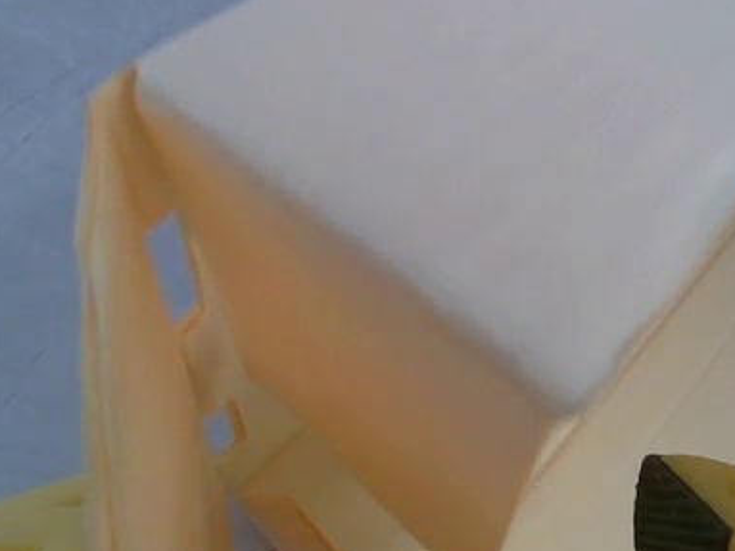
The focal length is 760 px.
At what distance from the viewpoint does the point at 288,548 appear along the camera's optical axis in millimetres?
141

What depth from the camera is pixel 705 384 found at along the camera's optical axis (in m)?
0.174

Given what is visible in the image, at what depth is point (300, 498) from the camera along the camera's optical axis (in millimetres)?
144

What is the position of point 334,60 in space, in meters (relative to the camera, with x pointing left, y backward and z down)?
(0.002, -0.051, -0.015)

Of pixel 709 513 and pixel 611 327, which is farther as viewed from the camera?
pixel 709 513

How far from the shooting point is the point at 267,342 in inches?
2.63

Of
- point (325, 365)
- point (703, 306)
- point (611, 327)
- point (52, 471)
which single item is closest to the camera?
point (611, 327)

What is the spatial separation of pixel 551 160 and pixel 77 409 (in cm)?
11.7

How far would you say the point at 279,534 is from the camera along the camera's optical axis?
0.464 ft

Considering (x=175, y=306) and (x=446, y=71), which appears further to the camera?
(x=175, y=306)

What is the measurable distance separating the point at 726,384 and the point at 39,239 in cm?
15.3

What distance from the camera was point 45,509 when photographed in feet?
0.257

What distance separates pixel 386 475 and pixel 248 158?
0.110 ft

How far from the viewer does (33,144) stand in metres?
0.151

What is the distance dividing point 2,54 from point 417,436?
0.457 feet

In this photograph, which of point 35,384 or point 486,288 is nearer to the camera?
point 486,288

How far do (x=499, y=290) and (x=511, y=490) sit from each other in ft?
0.048

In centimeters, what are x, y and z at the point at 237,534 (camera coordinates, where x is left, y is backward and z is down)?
(2.3, -14.0, 4.6)

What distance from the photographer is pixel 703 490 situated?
0.077 meters

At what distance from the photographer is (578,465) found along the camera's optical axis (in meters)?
0.163

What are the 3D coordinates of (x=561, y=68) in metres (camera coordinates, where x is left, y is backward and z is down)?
(-0.013, -0.050, -0.014)

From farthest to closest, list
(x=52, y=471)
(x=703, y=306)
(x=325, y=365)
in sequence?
(x=703, y=306), (x=52, y=471), (x=325, y=365)

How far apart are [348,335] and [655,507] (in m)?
0.055
